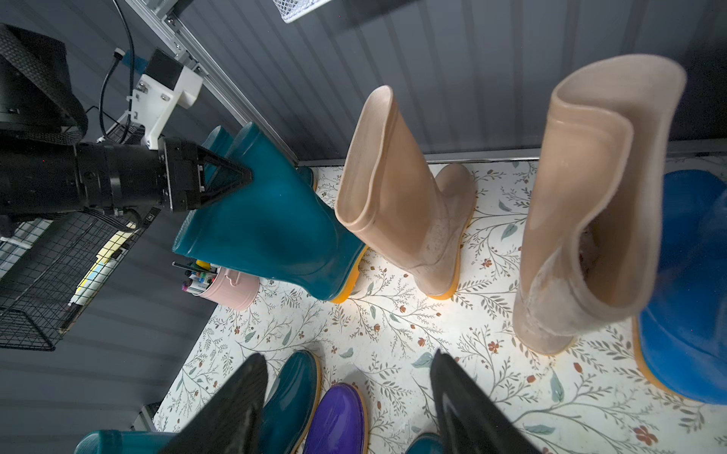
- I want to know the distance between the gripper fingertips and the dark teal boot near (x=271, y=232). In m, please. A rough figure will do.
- 0.29 meters
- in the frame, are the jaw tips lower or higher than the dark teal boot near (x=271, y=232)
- lower
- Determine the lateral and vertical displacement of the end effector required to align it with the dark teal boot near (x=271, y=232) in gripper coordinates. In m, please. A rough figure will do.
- 0.12 meters left, 0.08 meters down
